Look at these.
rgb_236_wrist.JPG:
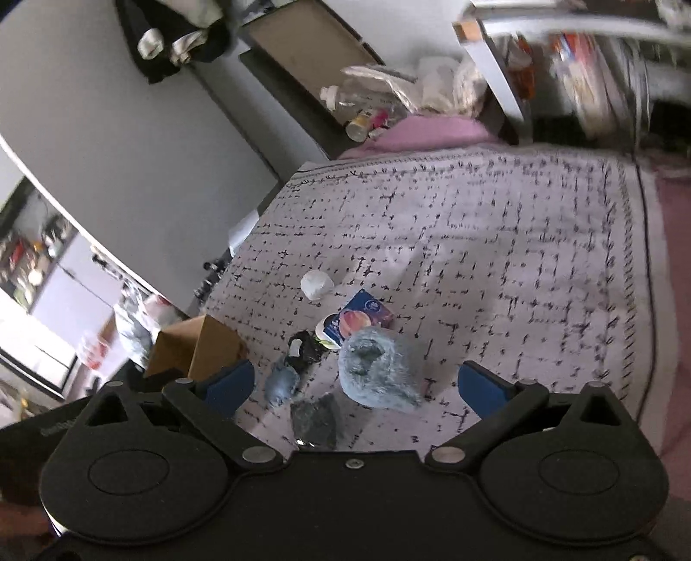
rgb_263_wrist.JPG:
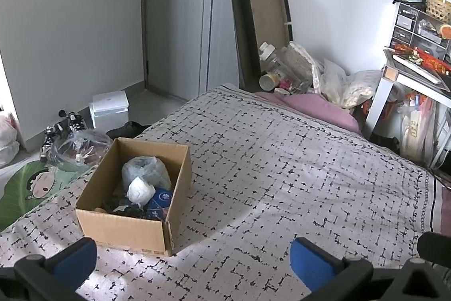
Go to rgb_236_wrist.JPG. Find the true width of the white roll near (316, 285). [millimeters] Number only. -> 46
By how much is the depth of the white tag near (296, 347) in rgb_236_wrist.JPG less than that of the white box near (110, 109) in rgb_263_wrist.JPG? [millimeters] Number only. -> 1064
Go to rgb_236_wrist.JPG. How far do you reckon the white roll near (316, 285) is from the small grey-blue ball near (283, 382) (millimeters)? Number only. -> 147
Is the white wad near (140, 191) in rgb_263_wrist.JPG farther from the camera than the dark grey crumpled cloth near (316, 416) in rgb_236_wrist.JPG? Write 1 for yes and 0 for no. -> 1
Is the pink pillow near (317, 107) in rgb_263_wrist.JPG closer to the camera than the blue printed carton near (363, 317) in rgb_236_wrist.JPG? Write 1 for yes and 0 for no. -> 0
